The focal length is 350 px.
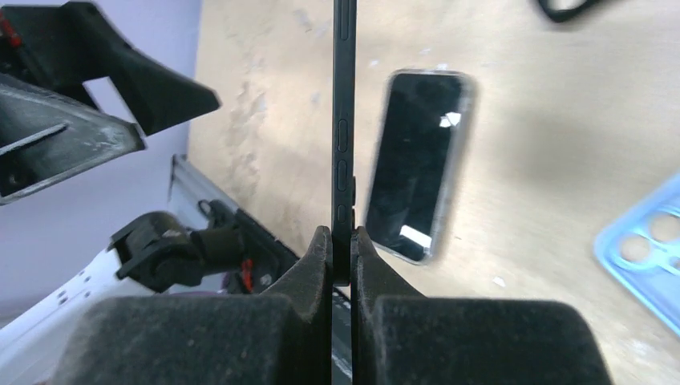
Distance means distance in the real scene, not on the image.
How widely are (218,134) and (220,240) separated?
0.597ft

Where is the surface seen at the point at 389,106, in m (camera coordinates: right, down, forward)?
(0.036, -0.077, 0.292)

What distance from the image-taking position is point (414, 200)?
27.9 cm

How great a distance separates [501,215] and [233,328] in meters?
0.240

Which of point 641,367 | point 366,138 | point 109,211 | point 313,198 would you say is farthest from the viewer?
point 109,211

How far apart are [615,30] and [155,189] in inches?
28.18

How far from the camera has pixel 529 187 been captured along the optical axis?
8.94 inches

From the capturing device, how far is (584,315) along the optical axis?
0.209 meters

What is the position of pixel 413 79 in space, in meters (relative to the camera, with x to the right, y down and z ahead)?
(0.053, -0.094, 0.274)

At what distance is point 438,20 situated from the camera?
26.7cm

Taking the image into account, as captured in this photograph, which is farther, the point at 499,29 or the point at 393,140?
the point at 393,140

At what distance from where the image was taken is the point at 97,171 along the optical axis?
59.5 cm

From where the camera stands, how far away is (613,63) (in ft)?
0.630

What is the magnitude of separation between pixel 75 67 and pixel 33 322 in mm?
285

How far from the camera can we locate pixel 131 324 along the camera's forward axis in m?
0.033

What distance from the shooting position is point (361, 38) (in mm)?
323

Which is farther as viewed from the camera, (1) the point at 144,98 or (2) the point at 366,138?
(2) the point at 366,138

